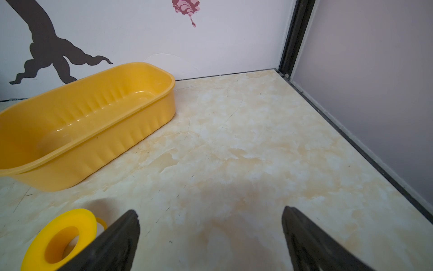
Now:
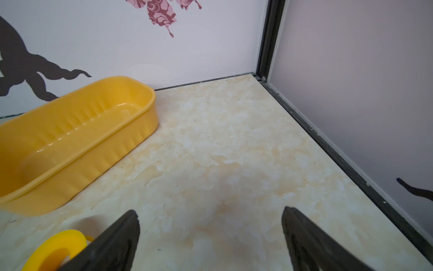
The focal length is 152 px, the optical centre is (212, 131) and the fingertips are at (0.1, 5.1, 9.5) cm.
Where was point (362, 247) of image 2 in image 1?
[415, 270]
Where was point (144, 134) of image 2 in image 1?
[161, 121]
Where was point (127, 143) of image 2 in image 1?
[143, 129]
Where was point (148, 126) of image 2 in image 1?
[165, 114]
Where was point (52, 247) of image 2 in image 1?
[62, 225]
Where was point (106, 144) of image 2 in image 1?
[122, 126]
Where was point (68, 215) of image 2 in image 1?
[81, 195]
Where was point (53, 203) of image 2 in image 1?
[67, 181]
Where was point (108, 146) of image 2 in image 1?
[124, 129]
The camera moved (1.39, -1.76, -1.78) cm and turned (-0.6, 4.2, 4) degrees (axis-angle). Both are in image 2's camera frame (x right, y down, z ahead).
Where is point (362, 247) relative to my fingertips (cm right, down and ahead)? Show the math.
Same point in image 1: (415, 270)
Lens distortion: small, but non-square pixels can throw off triangulation
Depth ≈ 17.4 cm
Right of the camera ≈ 17.3 cm
Down from the camera ≈ 12.4 cm
From the fingertips = (right, down, depth) - fingertips = (17.3, 12.4, 17.4) - (0.1, 5.1, 9.5) = (17.2, 7.3, 7.9) cm
Between the fingers? no
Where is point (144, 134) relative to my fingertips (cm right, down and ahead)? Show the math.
Same point in image 1: (161, 121)
Lens distortion: small, but non-square pixels can throw off triangulation
Depth ≈ 28.0 cm
Right of the camera ≈ -12.5 cm
Down from the camera ≈ 0.4 cm
From the fingertips = (right, down, depth) - fingertips = (-12.5, 0.4, 28.0) - (0.1, 5.1, 9.5) = (-12.6, -4.7, 18.5) cm
Between the fingers? no
